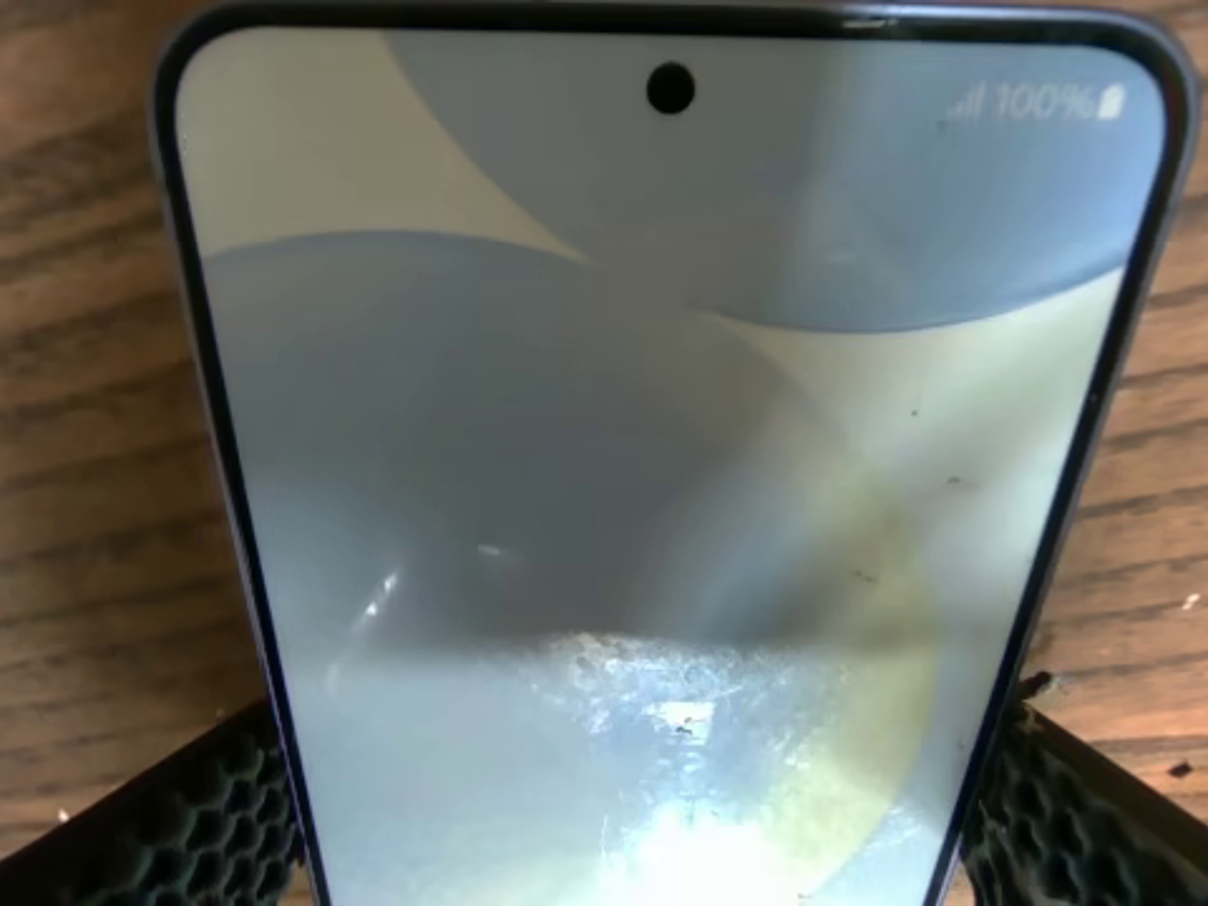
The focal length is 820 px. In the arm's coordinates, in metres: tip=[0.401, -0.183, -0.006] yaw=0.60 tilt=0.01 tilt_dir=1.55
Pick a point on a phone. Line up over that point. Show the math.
Phone: at (668, 275)
Spot straight below the gripper: (593, 743)
Error right in the picture ≈ 0.005 m
Error up in the picture ≈ 0.057 m
Picture right, in the arm's axes = (cos(yaw), sin(yaw)) = (cos(0.60), sin(0.60)) = (0.825, 0.565)
Picture up, in the arm's axes = (-sin(yaw), cos(yaw)) = (-0.565, 0.825)
Move = error right × picture right + error up × picture up = 0.005 × (0.825, 0.565) + 0.057 × (-0.565, 0.825) = (-0.028, 0.050) m
New position = tip + move = (0.401, -0.183) + (-0.028, 0.050) = (0.373, -0.133) m
Distance to move = √((-0.028)² + 0.050²) = 0.057 m
Lined up before the move (within 0.02 m)? 0.057 ≥ 0.02, so no
